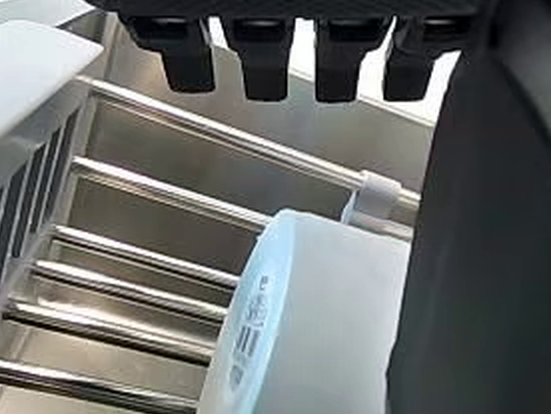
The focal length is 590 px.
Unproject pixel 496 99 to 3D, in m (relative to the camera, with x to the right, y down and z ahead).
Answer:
(0.020, -0.010, 0.052)

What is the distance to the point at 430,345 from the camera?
0.205ft

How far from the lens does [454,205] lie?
0.057m

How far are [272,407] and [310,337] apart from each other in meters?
0.015

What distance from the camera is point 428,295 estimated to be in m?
0.063

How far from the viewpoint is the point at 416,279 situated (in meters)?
0.067

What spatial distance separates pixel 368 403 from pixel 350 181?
0.137m

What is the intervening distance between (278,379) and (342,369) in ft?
0.044

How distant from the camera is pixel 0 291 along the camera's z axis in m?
0.174

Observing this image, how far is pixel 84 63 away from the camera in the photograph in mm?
183

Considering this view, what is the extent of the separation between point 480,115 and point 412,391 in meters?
0.033

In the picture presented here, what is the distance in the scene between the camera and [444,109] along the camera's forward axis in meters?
0.062

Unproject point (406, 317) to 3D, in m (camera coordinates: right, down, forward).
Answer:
(0.016, 0.013, 0.070)

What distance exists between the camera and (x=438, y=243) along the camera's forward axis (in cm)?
6.1

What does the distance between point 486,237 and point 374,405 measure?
0.255 feet

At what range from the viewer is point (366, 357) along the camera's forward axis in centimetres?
12.4

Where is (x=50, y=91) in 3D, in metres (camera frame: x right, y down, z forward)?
(-0.056, -0.029, 0.152)
